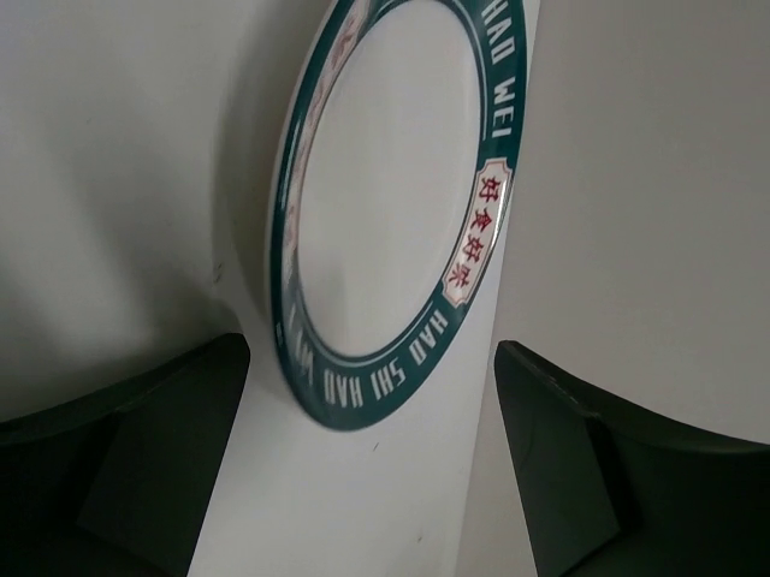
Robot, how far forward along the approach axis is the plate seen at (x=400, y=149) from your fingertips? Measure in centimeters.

9.0 centimeters.

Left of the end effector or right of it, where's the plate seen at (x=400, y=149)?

Right.

